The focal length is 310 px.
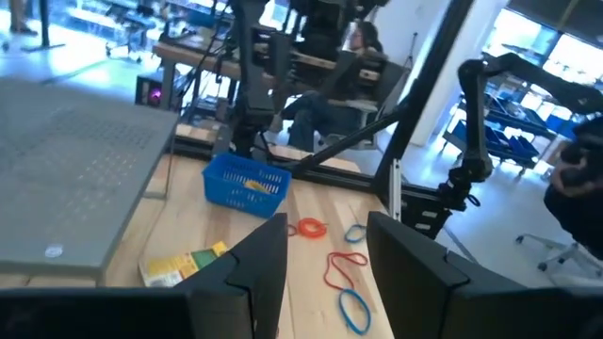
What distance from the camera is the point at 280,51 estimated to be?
389mm

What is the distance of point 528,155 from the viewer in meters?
4.532

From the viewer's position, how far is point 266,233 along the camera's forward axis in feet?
0.280

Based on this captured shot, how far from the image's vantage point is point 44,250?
0.194 meters

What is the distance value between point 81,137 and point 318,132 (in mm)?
2045

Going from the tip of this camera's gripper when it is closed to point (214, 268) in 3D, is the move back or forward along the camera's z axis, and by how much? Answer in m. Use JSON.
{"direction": "back", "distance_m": 0.045}

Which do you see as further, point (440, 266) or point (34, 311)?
point (440, 266)

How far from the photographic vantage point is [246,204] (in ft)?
1.803

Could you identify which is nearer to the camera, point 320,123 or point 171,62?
point 171,62

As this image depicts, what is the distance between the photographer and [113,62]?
12.084 ft

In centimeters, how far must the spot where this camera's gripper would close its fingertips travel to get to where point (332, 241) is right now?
46.5

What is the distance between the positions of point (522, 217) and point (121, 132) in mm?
4168

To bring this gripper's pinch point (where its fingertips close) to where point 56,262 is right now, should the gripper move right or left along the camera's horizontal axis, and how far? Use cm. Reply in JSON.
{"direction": "left", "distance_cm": 16.5}

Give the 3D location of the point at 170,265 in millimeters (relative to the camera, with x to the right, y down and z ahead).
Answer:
(-171, 119, 390)

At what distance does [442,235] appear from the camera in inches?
100.07

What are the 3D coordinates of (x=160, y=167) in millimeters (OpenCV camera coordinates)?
(-286, -10, 609)

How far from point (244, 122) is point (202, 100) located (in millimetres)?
2372

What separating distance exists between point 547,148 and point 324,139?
4.270 meters

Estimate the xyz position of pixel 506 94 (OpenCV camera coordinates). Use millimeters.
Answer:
(2973, -1139, 4426)

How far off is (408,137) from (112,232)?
2.148 ft

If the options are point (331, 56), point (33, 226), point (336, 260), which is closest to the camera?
point (33, 226)

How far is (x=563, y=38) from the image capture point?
13.475 ft

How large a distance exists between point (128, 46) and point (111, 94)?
49.56 inches

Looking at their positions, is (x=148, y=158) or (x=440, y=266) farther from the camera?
(x=148, y=158)

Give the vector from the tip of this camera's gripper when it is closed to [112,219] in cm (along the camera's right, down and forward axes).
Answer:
(-15.9, 1.8, 12.7)

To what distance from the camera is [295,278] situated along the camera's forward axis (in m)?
0.453

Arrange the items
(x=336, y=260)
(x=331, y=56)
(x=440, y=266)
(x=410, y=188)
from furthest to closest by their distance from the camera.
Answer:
(x=410, y=188) > (x=336, y=260) > (x=331, y=56) > (x=440, y=266)
